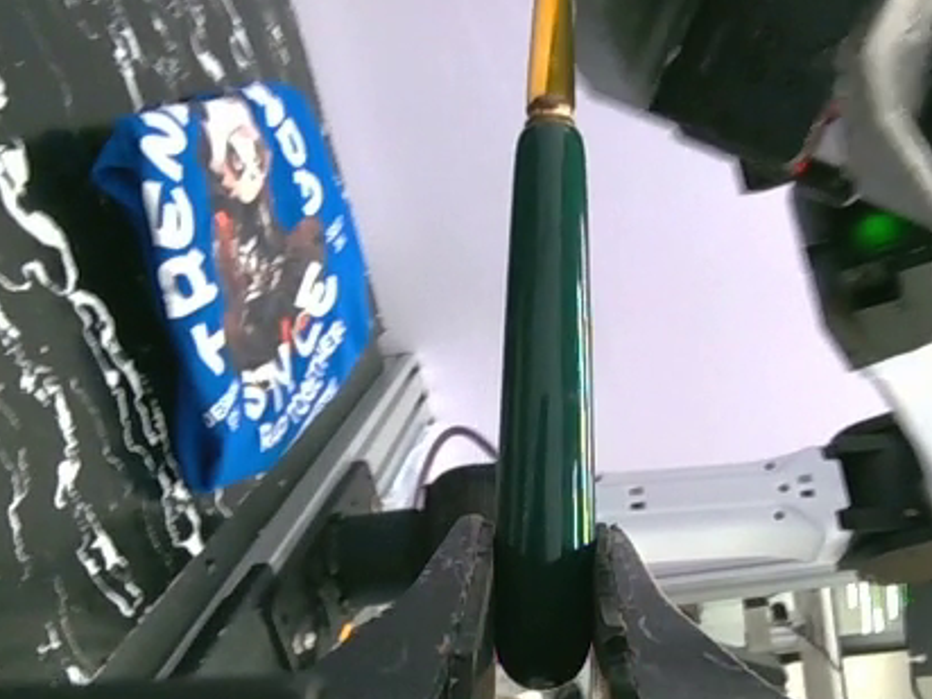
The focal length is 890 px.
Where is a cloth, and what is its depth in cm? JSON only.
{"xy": [225, 179], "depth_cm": 46.0}
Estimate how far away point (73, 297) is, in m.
0.389
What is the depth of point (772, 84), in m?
0.206
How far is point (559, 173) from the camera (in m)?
0.146
